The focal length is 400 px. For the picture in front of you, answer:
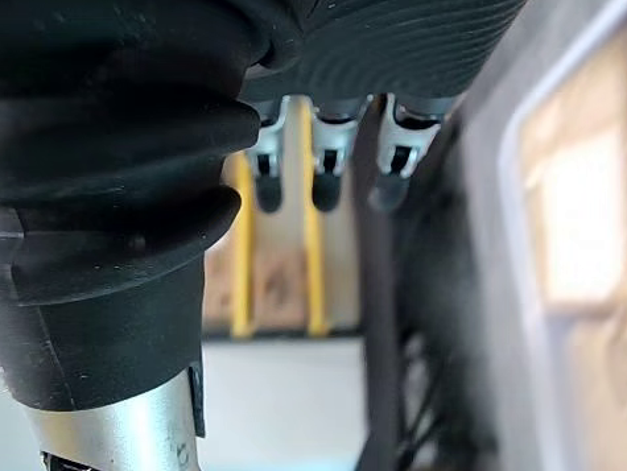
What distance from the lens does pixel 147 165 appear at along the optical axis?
5.0 cm

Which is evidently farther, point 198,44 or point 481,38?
point 481,38

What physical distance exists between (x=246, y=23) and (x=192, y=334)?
0.054m

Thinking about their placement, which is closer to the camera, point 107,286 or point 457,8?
point 107,286

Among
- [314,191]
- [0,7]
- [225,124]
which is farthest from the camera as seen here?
[314,191]

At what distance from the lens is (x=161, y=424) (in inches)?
2.98

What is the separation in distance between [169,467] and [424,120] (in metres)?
0.120

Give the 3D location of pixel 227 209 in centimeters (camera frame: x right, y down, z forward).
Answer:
(-1.5, -0.5, 6.8)

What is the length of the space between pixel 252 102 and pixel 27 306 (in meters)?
0.073

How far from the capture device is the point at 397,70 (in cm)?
9.5

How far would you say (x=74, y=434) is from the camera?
0.068 m

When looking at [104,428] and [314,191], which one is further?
[314,191]

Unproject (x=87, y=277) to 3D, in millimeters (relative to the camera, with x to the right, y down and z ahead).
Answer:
(-30, 6, 51)

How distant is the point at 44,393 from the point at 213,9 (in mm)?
67

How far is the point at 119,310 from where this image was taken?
0.195 feet

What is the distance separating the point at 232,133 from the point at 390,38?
0.041 m

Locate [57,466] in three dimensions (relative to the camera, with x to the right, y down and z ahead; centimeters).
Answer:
(-5.0, 4.6, 7.2)

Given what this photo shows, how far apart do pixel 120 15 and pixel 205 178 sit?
2.5 centimetres

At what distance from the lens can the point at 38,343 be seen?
0.058 metres

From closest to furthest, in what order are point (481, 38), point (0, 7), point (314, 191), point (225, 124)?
point (0, 7) < point (225, 124) < point (481, 38) < point (314, 191)

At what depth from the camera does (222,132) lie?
58 mm

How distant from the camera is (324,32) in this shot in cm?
7.6

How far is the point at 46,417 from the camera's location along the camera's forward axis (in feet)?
0.221
